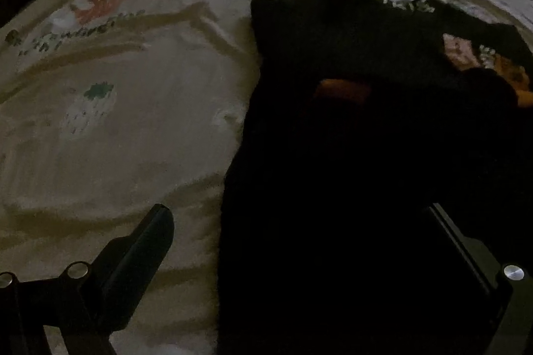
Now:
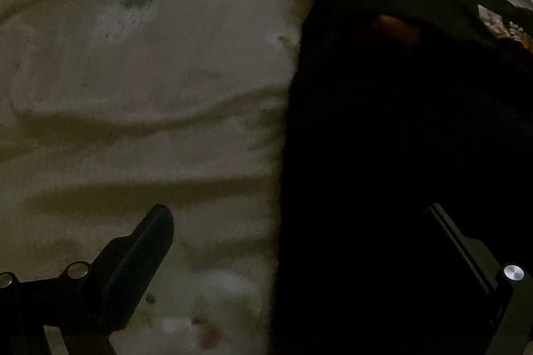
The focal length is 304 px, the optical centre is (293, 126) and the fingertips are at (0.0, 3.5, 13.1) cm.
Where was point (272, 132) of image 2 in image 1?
[213, 221]
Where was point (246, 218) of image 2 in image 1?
[191, 302]
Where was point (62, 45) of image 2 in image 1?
[37, 139]
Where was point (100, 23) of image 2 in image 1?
[68, 115]
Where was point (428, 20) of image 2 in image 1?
[381, 72]
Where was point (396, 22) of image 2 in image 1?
[343, 83]
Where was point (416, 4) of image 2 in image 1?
[370, 53]
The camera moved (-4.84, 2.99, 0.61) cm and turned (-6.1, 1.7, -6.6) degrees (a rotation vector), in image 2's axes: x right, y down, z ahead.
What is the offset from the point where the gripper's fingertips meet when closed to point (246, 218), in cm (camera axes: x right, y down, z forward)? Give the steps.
In image 1: (191, 302)
Lens distortion: too large to triangulate
Depth ≈ 14.2 cm
Right of the camera ≈ -2.3 cm
Down from the camera ≈ 4.5 cm
From the fingertips = (right, down, depth) − fingertips = (-2.3, 4.5, 14.2) − (0.0, 3.5, 13.1) = (-2.3, 1.0, 1.1) cm
Is that point where the fingertips would close? maybe
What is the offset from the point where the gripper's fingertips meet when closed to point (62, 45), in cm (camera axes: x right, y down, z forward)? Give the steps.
In image 1: (37, 139)
Lens distortion: too large to triangulate
Depth ≈ 19.2 cm
Right of the camera ≈ -19.3 cm
Down from the camera ≈ -6.7 cm
From the fingertips = (right, down, depth) − fingertips = (-19.3, -6.7, 19.2) − (0.0, 3.5, 13.1) = (-19.3, -10.2, 6.1) cm
Is that point where the fingertips would close? no
